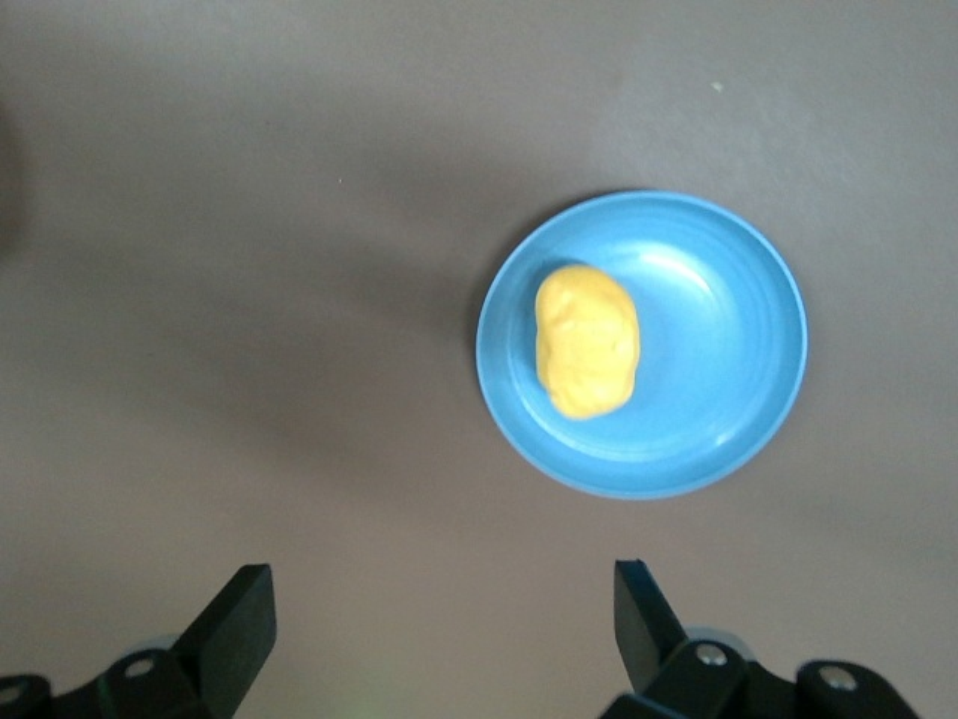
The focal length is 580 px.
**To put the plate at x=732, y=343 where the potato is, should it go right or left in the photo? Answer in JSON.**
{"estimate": "left"}

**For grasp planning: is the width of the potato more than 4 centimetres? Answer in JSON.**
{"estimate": true}

